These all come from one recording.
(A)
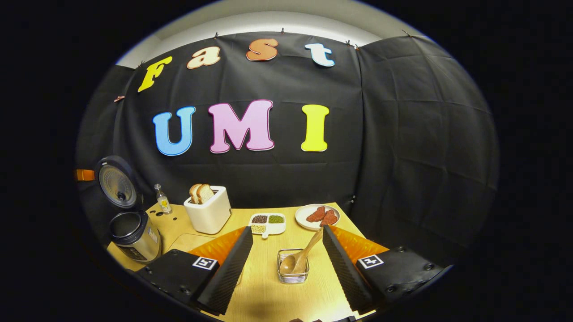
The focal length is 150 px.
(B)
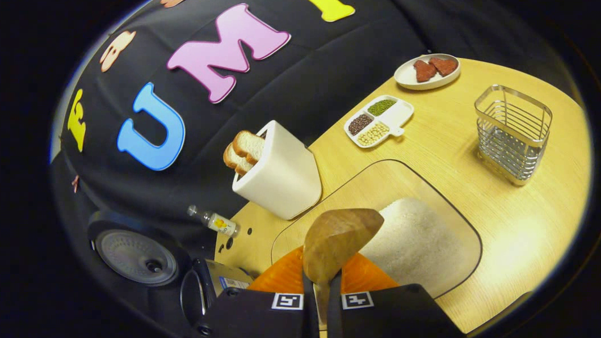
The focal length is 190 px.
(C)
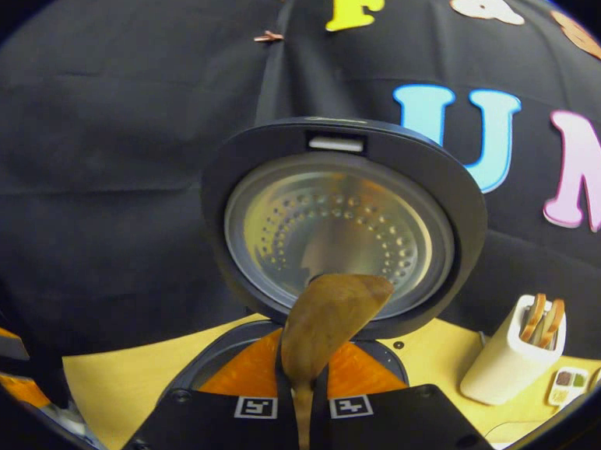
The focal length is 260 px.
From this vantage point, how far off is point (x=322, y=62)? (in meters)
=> Somewhere near 0.677m.
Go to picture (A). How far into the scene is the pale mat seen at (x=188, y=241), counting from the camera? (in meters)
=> Close to 0.386m.
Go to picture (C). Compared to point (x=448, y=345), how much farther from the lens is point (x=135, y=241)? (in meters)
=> 0.355m behind.
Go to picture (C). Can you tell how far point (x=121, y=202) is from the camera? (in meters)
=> Estimated at 0.692m.
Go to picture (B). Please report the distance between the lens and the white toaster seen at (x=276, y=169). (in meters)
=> About 0.311m from the camera.
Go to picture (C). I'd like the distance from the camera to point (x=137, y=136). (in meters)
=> Approximately 0.662m.
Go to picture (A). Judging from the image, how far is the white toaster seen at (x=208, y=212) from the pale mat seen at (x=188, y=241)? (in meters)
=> It's about 0.190m.
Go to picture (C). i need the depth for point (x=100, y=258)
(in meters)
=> Close to 0.676m.
